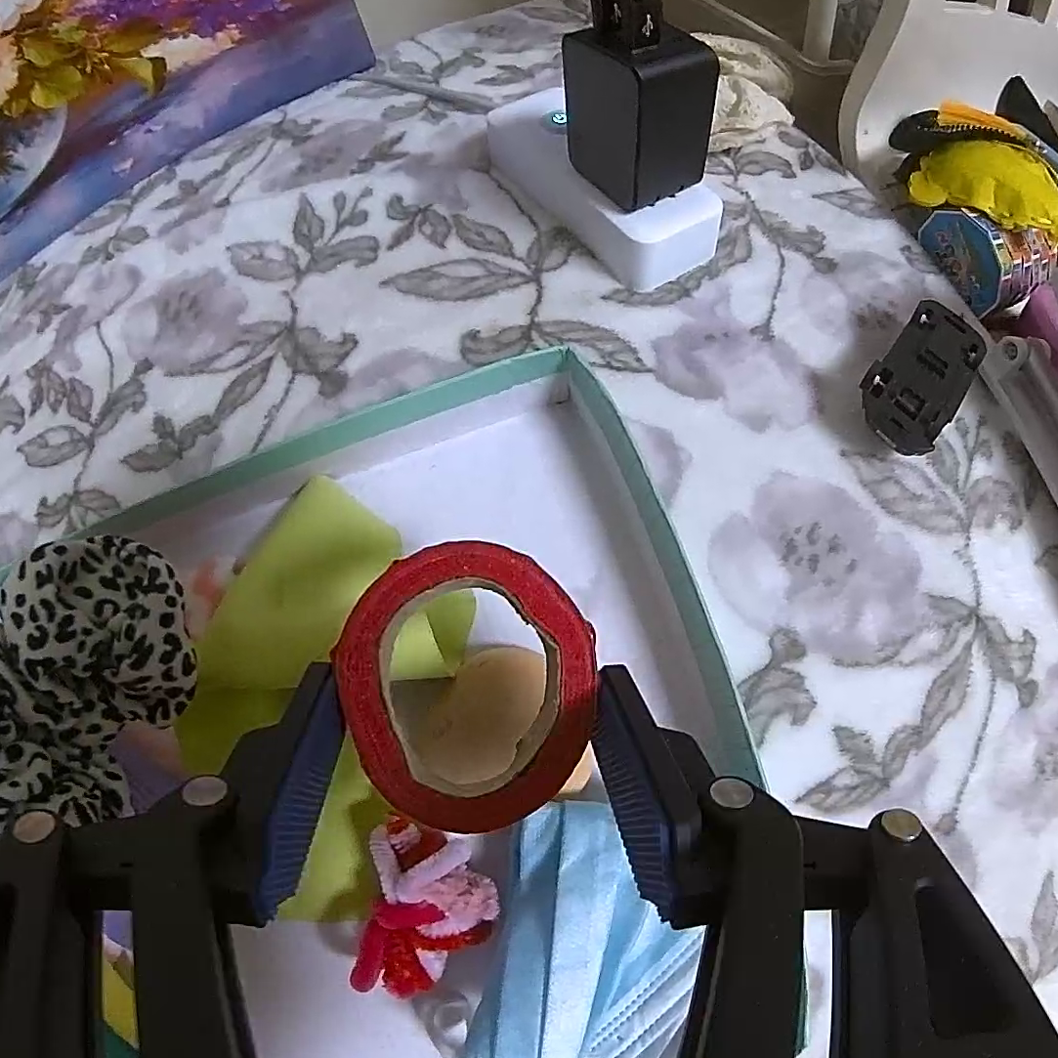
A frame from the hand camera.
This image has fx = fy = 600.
red-and-pink pipe-cleaner twist position in the image	(421, 915)
the red tape roll aperture needed	0.051 meters
blue face mask pixel	(568, 935)
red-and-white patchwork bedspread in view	Nope
floral tabletop (x, y)	(841, 613)
